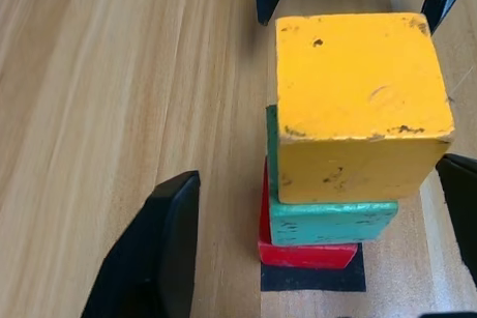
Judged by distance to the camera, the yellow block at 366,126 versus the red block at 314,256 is closer.
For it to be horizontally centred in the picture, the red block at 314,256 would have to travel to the left.
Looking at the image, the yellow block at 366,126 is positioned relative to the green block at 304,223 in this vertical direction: up.
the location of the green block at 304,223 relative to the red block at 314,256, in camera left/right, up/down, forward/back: 0.7 cm to the left, 2.0 cm up and 4.0 cm back
